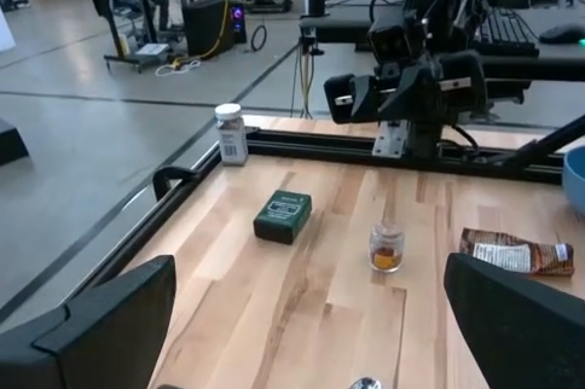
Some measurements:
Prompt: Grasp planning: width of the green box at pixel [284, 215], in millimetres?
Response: 64 millimetres.

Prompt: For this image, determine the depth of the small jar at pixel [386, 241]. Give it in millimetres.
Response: 458 millimetres.

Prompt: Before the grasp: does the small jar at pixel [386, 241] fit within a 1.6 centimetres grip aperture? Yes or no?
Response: No.

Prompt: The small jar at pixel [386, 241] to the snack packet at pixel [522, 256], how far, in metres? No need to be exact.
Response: 0.17 metres.

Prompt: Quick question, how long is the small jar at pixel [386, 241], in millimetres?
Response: 62 millimetres.

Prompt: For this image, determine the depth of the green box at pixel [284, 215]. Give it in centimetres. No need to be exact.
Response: 54 centimetres.

